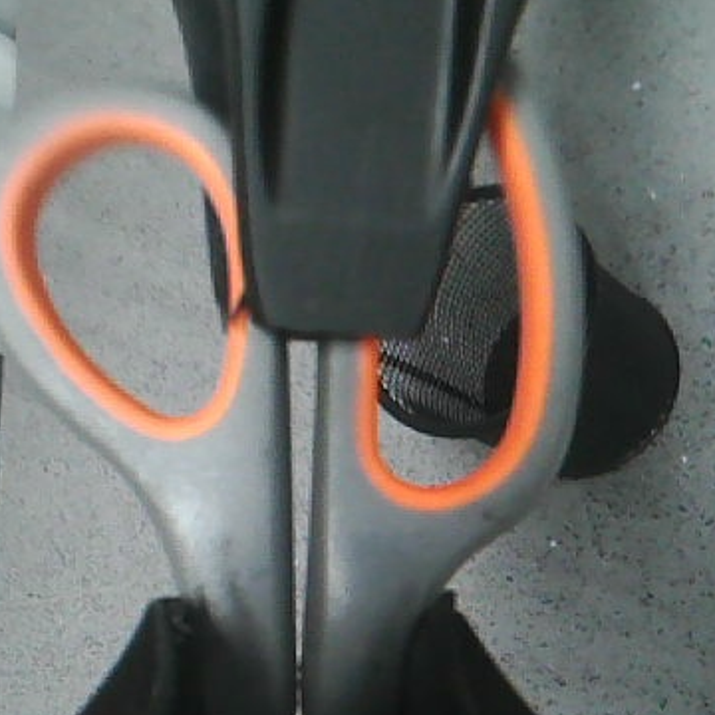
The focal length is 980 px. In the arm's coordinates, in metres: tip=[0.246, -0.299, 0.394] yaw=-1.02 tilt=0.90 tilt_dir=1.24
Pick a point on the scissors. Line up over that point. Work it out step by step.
Scissors: pixel (269, 499)
Where the gripper would land: (305, 679)
Gap right in the picture: about 0.007 m (measured in the arm's xy plane; from this camera angle, the point appears left of the landing spot)
Gap up in the picture: about 0.018 m
Picture right, in the arm's axes = (cos(yaw), sin(yaw)) = (cos(-1.02), sin(-1.02)) = (0.523, -0.852)
Picture up, in the arm's axes = (-sin(yaw), cos(yaw)) = (0.852, 0.523)
Move = gap right * picture right + gap up * picture up = 0.007 * (0.523, -0.852) + 0.018 * (0.852, 0.523) = (0.019, 0.003) m
New position = tip + move = (0.246, -0.299) + (0.019, 0.003) = (0.265, -0.296) m
Distance to move = sqrt(0.019^2 + 0.003^2) = 0.019 m
Lined up to begin with (within 0.02 m)? 0.019 < 0.02, so yes
